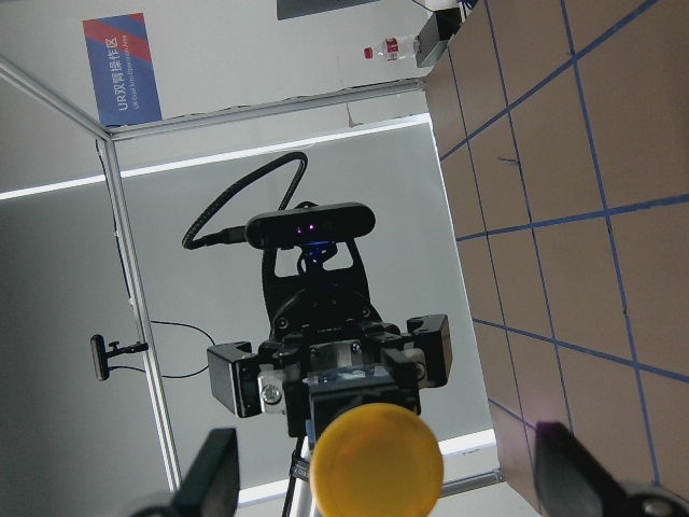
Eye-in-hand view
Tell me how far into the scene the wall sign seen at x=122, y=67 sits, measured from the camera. 2.50m
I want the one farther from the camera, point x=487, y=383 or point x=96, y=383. point x=96, y=383
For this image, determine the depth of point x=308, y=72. 2.56m
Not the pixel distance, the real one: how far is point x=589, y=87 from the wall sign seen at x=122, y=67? 2.40m
